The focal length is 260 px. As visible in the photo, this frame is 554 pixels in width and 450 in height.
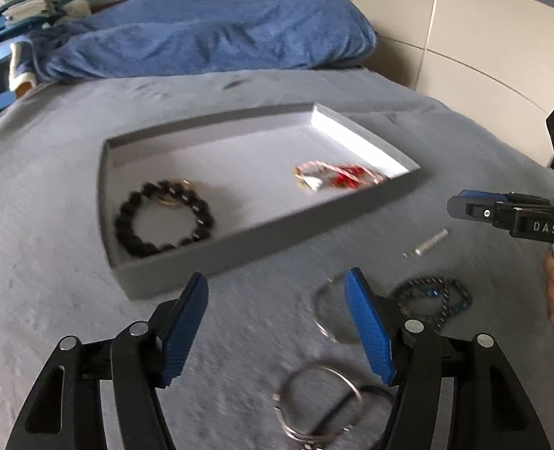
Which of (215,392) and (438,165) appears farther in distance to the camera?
(438,165)

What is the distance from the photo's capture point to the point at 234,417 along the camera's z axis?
108 mm

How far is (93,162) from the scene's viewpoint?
265mm

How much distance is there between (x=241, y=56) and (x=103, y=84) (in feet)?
1.49

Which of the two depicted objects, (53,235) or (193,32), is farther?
(193,32)

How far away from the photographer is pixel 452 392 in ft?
0.38

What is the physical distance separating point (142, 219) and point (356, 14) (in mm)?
1086

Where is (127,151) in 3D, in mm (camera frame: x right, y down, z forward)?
(-168, -80, 253)

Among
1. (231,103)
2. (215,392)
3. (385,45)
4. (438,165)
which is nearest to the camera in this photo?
(215,392)

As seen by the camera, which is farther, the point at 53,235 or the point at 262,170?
the point at 262,170

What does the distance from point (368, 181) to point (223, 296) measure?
19.5cm

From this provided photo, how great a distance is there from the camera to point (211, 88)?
49.9cm

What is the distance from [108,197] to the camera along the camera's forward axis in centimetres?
19.1

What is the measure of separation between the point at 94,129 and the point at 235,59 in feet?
1.92

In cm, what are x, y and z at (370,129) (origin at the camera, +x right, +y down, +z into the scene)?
(15.8, -15.9, 40.3)

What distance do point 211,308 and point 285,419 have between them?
0.08 m

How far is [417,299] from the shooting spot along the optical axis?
0.17 m

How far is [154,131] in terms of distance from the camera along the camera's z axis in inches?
10.27

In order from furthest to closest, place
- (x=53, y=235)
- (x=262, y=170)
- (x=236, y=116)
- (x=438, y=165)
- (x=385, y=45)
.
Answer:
(x=385, y=45) > (x=438, y=165) > (x=236, y=116) > (x=262, y=170) > (x=53, y=235)

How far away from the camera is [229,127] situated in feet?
1.01

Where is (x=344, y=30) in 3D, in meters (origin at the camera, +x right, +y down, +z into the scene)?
(0.243, -0.696, 0.737)

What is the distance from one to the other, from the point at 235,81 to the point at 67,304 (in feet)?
1.90

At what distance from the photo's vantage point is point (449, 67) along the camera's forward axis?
976mm
